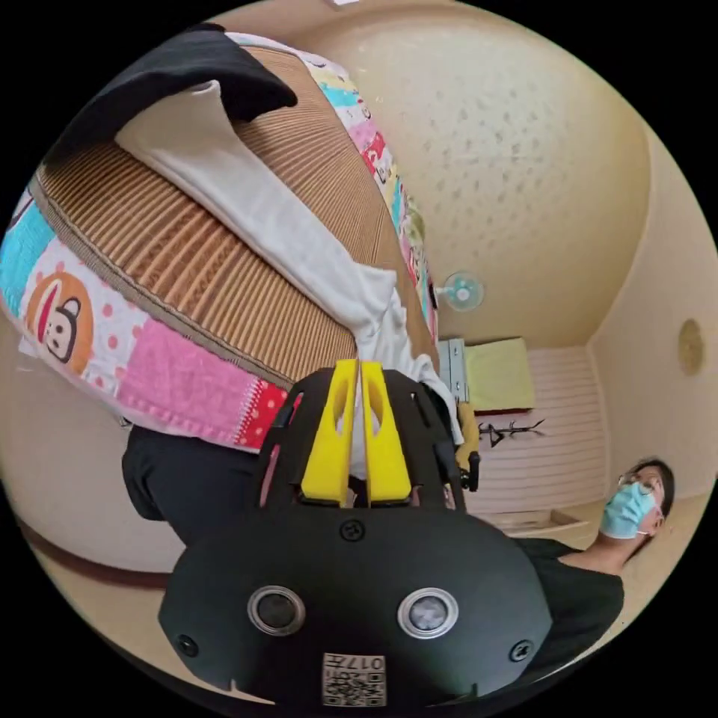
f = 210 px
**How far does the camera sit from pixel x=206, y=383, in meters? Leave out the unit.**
0.21

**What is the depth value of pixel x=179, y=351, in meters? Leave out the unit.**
0.18

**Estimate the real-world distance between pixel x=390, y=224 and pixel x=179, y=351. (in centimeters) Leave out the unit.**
114

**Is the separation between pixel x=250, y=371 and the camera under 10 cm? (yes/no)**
No.

